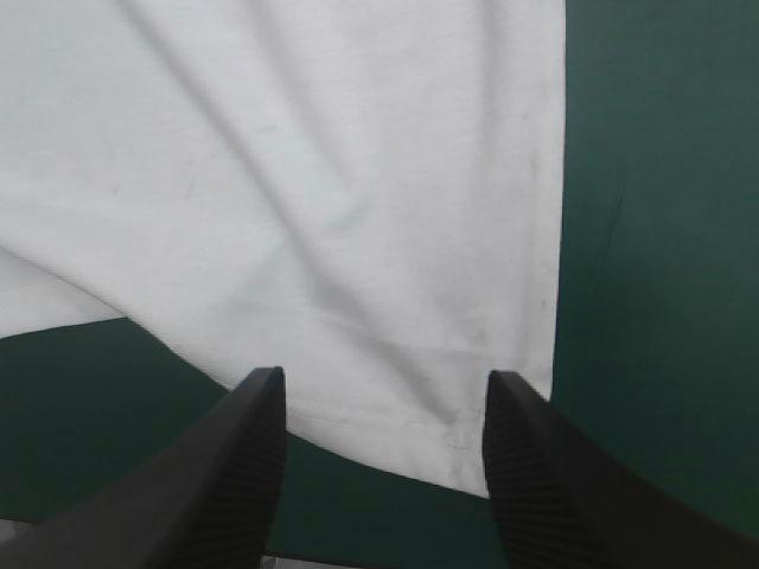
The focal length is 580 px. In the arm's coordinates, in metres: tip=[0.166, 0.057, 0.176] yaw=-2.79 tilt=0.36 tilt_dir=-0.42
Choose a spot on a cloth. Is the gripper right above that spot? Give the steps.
Cloth: pixel (310, 186)
Going straight down, the gripper lands at: (451, 317)
Gap right in the picture ≈ -0.055 m
Gap up in the picture ≈ 0.047 m
Picture right, in the arm's axes = (cos(yaw), sin(yaw)) = (cos(-2.79), sin(-2.79)) = (-0.939, -0.344)
Picture up, in the arm's axes = (-sin(yaw), cos(yaw)) = (0.344, -0.939)
Move = gap right × picture right + gap up × picture up = -0.055 × (-0.939, -0.344) + 0.047 × (0.344, -0.939) = (0.068, -0.025) m
Goal = tip + move = (0.166, 0.057) + (0.068, -0.025) = (0.234, 0.032) m
Length of the move = √(0.068² + (-0.025)²) = 0.072 m
Lined up (within 0.02 m)? 0.072 ≥ 0.02, so no
